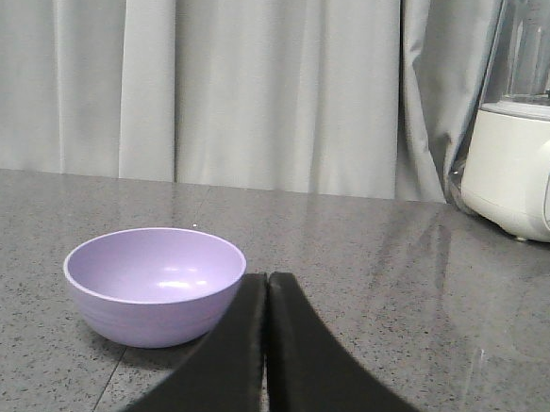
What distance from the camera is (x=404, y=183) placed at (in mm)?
830

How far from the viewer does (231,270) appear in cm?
38.6

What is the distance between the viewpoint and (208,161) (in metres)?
0.816

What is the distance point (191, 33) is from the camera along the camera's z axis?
76.2 cm

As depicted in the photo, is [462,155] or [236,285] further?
[462,155]

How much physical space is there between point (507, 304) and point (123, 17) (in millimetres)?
678

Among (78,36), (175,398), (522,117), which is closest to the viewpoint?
(175,398)

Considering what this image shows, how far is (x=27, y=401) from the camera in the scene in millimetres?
296

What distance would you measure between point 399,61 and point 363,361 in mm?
547

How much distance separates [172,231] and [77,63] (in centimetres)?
47.1

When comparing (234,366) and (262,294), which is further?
(262,294)

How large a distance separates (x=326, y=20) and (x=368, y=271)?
17.36 inches

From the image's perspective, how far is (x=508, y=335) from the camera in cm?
42.1

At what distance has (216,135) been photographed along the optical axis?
2.637 ft

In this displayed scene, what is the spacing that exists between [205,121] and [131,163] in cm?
14.5

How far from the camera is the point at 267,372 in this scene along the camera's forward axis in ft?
0.345

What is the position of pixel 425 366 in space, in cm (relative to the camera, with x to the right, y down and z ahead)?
(11.4, 12.1, 36.6)

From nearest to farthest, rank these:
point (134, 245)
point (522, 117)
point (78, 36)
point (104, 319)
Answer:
point (104, 319)
point (134, 245)
point (522, 117)
point (78, 36)

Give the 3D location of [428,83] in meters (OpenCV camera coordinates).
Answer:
(0.259, -0.207, 0.795)

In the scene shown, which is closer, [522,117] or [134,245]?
[134,245]

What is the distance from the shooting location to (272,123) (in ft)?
2.596

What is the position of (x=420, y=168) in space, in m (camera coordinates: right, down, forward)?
(0.249, -0.065, 0.812)

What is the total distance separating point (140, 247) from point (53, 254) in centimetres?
14.4
